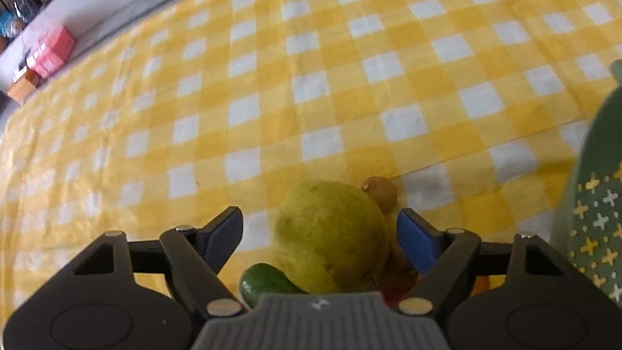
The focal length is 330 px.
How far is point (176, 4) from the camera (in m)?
0.424
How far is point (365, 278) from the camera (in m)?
0.145
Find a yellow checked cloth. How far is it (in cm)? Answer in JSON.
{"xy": [442, 55], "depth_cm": 25.3}
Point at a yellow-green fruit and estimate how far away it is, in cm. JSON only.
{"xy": [331, 234], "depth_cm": 14.4}
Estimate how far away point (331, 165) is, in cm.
23.2
